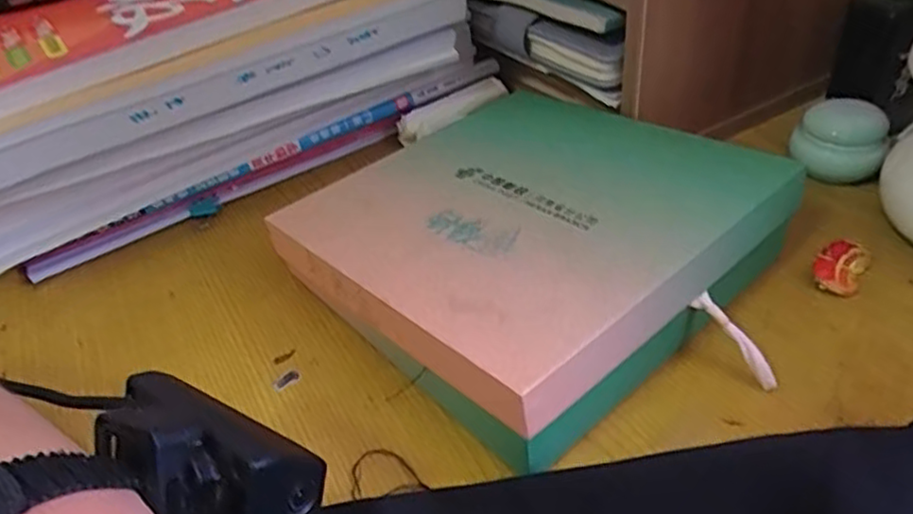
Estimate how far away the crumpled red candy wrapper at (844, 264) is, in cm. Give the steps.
Opposite edges: (851, 240), (827, 292)
Physical size ≈ 2.6 cm
Size in pixels = √((851 - 827)² + (292 - 240)²) = 57 px
Focal length ≈ 690 px
Distance = focal length · physical size / size in pixels = 690 · 2.6 / 57 = 31.5 cm
